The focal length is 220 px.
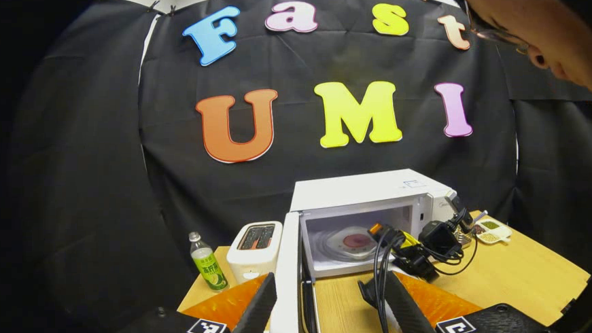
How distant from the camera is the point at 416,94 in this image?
76.8 centimetres

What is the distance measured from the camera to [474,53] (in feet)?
2.172

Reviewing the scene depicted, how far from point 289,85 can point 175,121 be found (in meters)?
0.457

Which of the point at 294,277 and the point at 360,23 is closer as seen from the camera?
the point at 294,277

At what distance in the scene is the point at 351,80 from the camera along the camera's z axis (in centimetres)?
77.2

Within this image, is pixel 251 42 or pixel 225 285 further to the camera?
pixel 251 42

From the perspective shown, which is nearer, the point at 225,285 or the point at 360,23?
the point at 225,285

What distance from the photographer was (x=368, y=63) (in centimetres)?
76.1

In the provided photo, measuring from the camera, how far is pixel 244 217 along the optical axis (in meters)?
0.780

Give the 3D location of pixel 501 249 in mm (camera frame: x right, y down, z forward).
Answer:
(604, 274, 381)

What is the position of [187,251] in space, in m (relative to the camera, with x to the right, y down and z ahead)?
(-0.480, 0.387, 0.777)

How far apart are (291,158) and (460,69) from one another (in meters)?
0.913

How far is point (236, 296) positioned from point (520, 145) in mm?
1279

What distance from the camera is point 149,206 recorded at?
0.683 meters

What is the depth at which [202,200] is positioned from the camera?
30.00 inches

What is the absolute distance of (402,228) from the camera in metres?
0.504

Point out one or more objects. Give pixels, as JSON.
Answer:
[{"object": "microwave oven", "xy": [372, 221]}]

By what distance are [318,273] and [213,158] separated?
1.840 feet
